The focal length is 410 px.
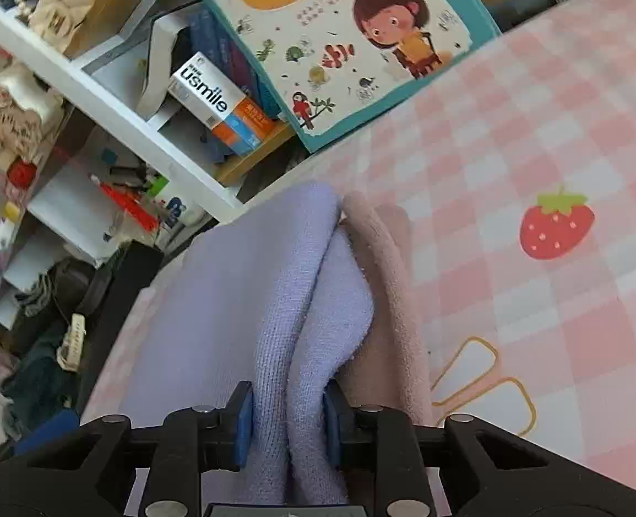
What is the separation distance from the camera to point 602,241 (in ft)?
0.455

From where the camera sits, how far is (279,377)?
4.94 inches

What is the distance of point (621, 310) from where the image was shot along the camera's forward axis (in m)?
0.117

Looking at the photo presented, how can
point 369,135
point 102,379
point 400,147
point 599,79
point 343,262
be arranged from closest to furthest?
point 343,262 → point 599,79 → point 400,147 → point 369,135 → point 102,379

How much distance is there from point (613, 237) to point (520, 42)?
0.236m

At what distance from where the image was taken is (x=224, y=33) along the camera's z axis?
46.7 cm

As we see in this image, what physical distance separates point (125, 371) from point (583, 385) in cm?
49.3

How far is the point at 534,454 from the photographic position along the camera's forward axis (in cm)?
6.6

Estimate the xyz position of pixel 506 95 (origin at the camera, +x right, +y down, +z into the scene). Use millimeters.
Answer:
(135, -118, 256)

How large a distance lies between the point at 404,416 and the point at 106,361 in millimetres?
584

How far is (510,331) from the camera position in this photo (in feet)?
0.487

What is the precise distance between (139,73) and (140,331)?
0.404 metres

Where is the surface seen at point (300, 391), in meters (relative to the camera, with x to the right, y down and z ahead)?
(-0.005, 0.038, 0.114)

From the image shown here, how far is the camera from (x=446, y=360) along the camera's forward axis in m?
0.163

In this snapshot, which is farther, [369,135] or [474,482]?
[369,135]

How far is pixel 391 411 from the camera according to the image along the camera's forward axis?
91 mm

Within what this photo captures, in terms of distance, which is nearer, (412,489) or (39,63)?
(412,489)

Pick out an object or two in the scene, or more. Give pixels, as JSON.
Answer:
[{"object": "pink cloth", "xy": [397, 301]}]
